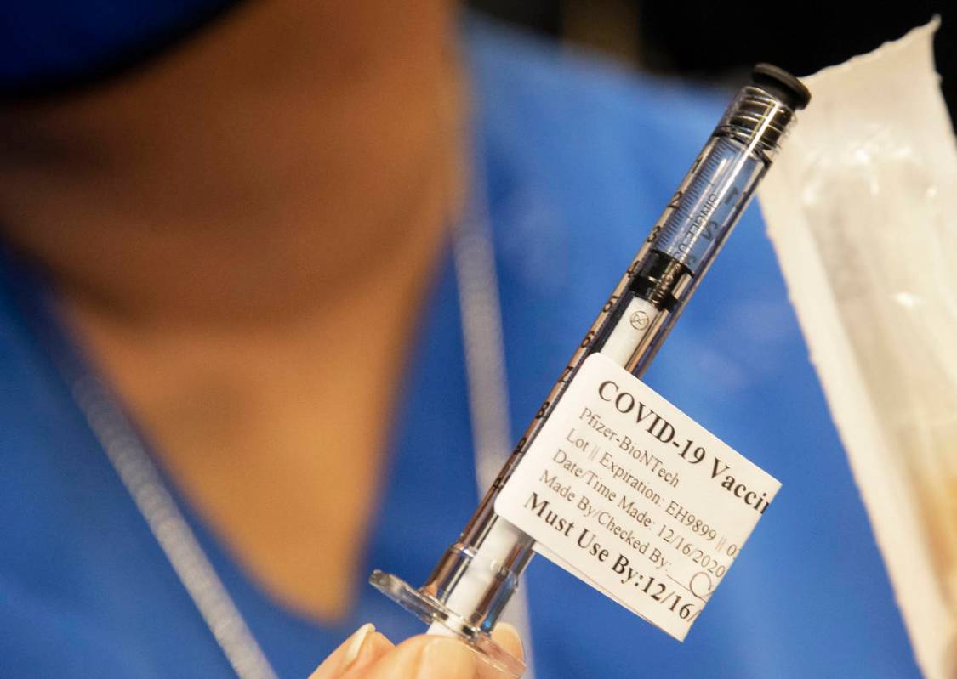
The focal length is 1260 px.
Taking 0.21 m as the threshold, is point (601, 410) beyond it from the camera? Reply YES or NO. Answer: NO
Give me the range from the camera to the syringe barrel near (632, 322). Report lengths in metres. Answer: 0.169
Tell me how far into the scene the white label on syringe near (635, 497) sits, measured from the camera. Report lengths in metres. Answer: 0.165
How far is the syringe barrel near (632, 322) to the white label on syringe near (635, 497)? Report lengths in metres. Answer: 0.023
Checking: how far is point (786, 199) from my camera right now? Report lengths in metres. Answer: 0.188
